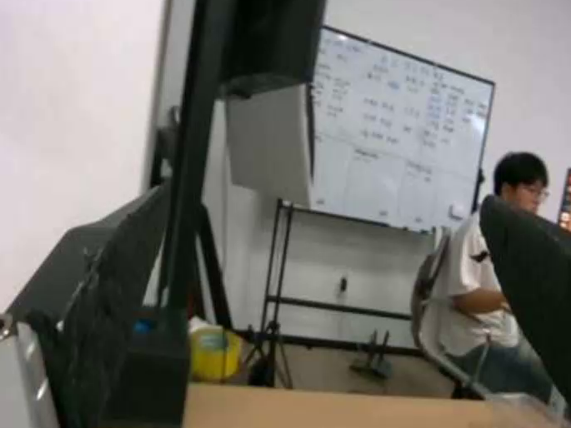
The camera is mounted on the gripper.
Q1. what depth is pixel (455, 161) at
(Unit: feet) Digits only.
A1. 10.3

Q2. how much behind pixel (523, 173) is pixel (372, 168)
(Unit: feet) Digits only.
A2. 3.0

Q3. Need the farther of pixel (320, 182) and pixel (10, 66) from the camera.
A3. pixel (320, 182)

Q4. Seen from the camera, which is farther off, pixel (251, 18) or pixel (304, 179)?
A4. pixel (304, 179)

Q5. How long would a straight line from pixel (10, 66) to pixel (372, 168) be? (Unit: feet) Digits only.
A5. 8.6

